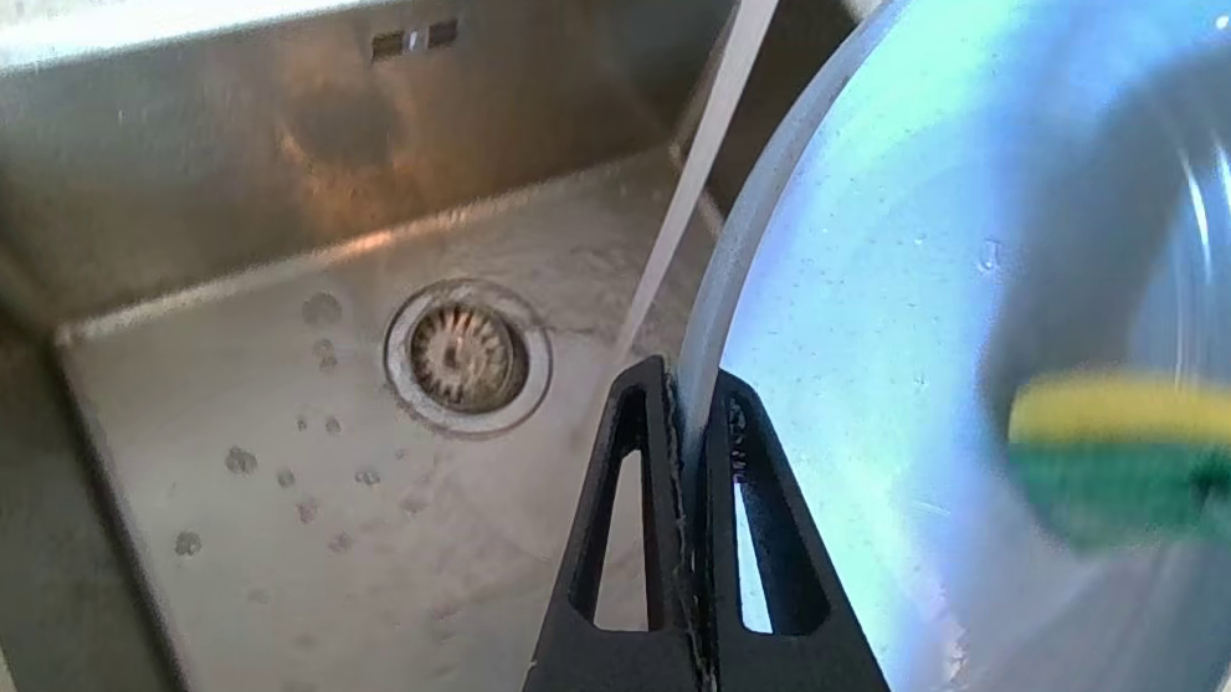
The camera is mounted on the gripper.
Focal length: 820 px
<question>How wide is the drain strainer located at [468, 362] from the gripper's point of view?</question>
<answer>12 cm.</answer>
